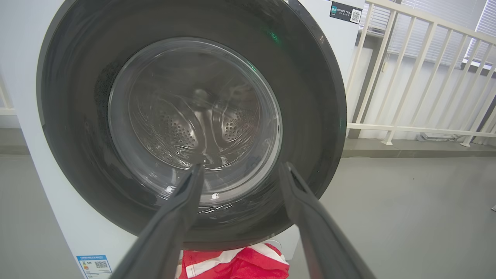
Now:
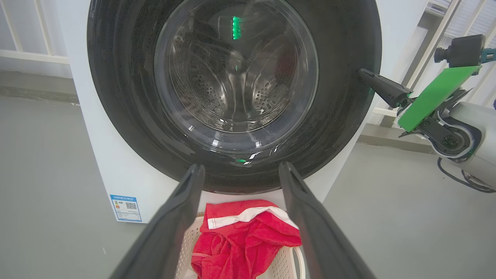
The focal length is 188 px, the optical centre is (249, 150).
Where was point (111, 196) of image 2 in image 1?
[78, 257]
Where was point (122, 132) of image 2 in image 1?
[82, 189]
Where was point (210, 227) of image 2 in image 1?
[189, 275]
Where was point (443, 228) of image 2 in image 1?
[423, 229]
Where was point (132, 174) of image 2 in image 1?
[98, 231]
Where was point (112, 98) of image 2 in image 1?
[68, 156]
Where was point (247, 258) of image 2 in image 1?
out of view
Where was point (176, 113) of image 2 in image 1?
[140, 160]
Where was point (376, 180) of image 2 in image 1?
[353, 191]
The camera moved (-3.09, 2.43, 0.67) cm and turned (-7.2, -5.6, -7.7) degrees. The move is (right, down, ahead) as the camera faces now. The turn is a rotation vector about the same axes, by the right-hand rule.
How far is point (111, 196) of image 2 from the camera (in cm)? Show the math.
In image 1: (78, 257)
Lens distortion: too large to triangulate
Estimated depth ≈ 49.7 cm
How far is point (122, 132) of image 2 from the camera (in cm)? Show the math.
In image 1: (82, 189)
Lens distortion: too large to triangulate
Estimated depth ≈ 36.4 cm
